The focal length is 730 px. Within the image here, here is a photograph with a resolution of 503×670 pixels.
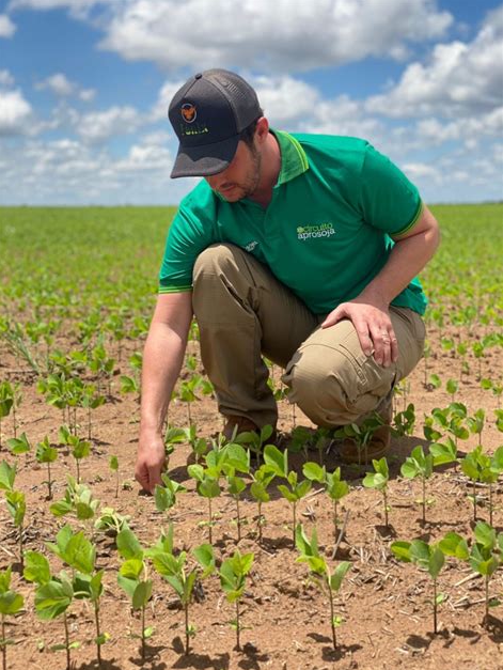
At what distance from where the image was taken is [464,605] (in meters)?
2.08

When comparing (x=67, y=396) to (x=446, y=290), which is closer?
(x=67, y=396)

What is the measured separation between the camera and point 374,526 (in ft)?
8.20

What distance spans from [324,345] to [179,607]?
116cm

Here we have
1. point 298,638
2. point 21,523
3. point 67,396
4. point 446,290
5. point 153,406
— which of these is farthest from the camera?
point 446,290

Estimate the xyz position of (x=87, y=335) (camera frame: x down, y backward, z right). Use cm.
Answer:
(0, -564, -127)

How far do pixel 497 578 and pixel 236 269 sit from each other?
5.18 feet

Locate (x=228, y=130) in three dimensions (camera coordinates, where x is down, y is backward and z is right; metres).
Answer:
(-0.76, -2.70, -0.09)

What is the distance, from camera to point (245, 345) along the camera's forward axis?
325 centimetres

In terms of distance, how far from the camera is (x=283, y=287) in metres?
3.31

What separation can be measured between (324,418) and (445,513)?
63cm

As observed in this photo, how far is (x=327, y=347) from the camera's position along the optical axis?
2.85m

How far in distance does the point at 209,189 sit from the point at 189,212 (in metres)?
0.13

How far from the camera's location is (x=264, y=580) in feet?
7.36

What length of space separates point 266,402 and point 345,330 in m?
0.70

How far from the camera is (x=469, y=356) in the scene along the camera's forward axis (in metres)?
5.33

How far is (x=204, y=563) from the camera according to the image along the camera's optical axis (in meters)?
2.06

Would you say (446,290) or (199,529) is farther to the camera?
(446,290)

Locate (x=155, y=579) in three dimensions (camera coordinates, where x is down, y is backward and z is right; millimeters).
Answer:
(762, -2273, -300)

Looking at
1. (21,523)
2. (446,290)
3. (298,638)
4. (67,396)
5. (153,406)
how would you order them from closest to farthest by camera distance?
(298,638) < (21,523) < (153,406) < (67,396) < (446,290)

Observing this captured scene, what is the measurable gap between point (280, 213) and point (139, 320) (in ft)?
9.13

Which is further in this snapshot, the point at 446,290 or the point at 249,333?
the point at 446,290

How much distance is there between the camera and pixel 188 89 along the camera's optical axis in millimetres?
2745
